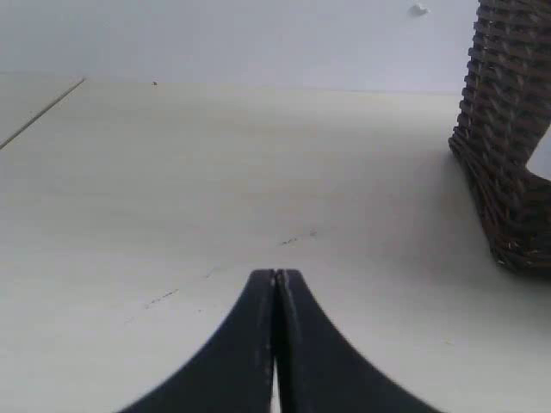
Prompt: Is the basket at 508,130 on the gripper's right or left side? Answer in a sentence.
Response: The basket at 508,130 lies to the gripper's right.

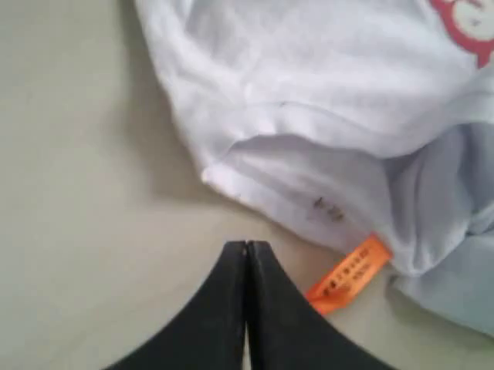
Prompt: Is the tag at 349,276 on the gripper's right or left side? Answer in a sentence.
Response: The tag at 349,276 lies to the gripper's right.

